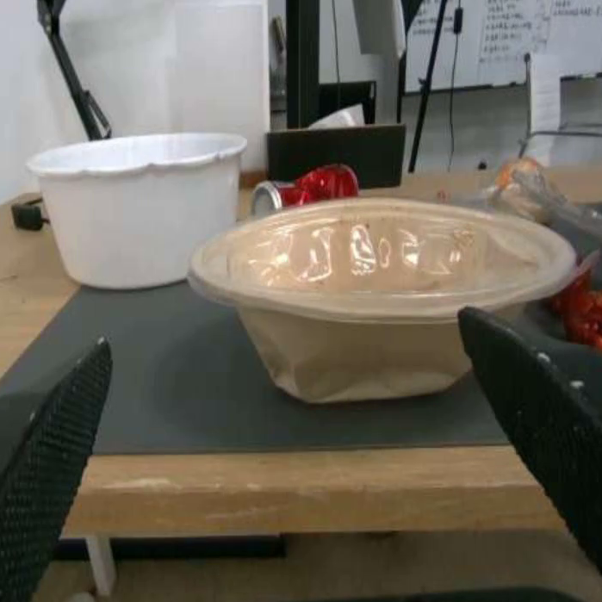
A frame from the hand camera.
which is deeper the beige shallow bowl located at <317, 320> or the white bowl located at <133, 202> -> the white bowl
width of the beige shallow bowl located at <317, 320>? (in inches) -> 6.0 in
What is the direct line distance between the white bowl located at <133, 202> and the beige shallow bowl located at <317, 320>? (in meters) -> 0.223 m
